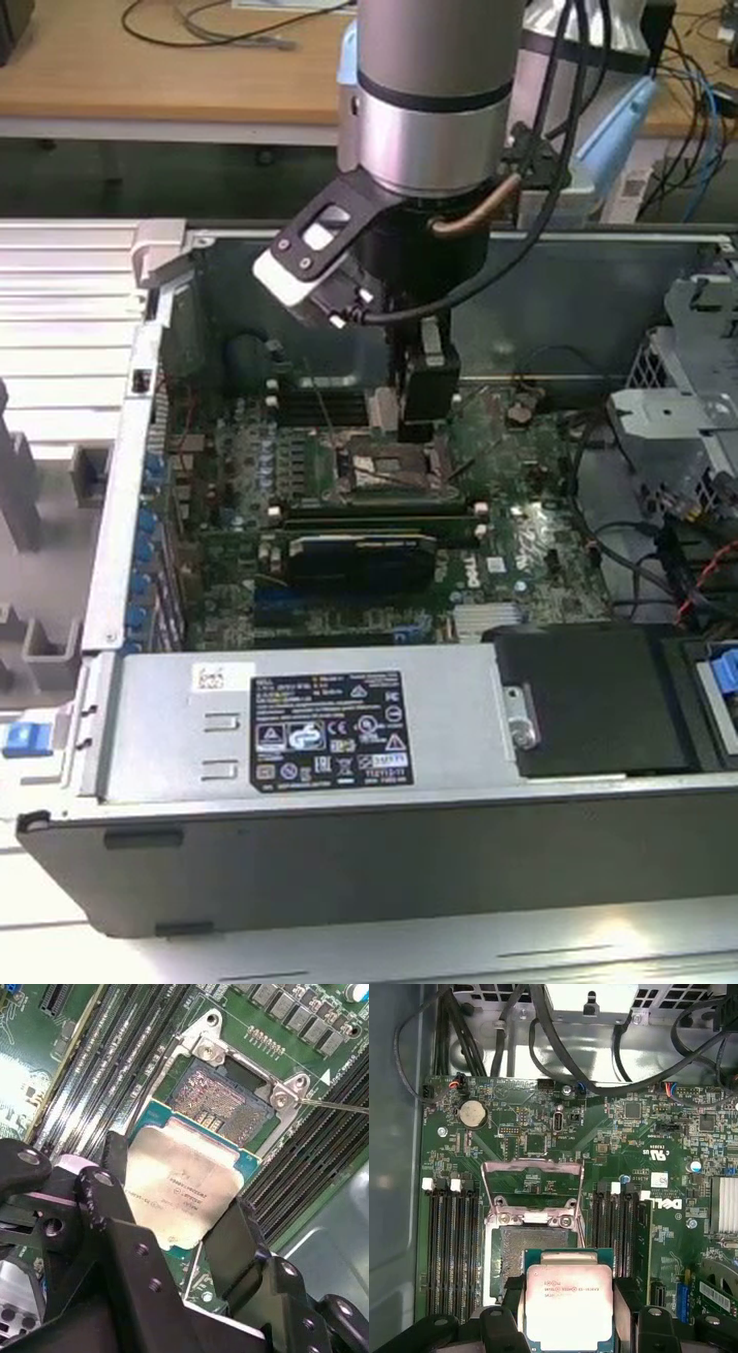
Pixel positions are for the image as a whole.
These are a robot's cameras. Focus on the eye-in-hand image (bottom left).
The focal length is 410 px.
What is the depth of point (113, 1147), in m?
0.135
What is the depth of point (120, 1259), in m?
0.080
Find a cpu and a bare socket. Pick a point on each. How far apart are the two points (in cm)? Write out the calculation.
Cpu: at (185, 1195), depth: about 14.7 cm
Bare socket: at (227, 1098), depth: about 21.2 cm
Gap in the image plane: about 5.9 cm
Depth gap = 21.2 - 14.7 = 6.5 cm
Total distance = sqrt(gap in the image plane^2 + depth gap^2) = sqrt(5.9^2 + 6.5^2) = 8.8 cm
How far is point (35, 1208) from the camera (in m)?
0.102
